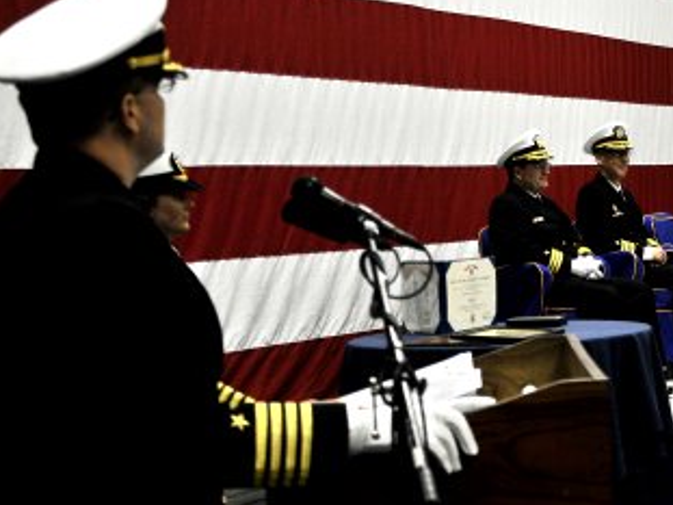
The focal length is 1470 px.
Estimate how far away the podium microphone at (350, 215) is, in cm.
149.8
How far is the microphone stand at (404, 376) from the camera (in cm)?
141.8
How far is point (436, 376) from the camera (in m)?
1.695
